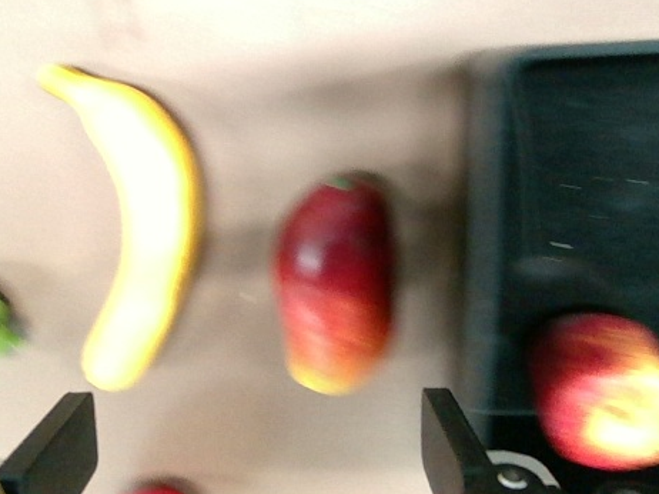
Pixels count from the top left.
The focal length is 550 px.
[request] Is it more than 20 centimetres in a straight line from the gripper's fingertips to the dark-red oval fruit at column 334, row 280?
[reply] No.
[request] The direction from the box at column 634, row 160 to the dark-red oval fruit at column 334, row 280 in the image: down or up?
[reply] Down.
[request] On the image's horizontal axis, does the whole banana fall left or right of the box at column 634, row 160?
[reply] Left.
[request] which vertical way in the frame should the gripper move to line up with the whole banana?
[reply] Up.
